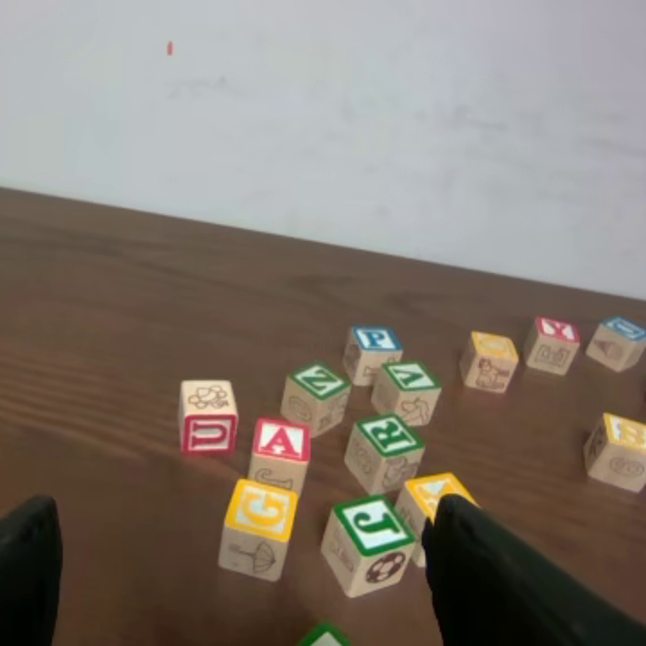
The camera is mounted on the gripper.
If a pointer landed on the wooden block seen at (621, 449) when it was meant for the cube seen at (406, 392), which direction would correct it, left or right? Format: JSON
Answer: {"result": "left"}
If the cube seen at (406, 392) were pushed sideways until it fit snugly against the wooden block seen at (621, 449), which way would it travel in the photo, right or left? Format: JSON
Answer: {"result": "right"}
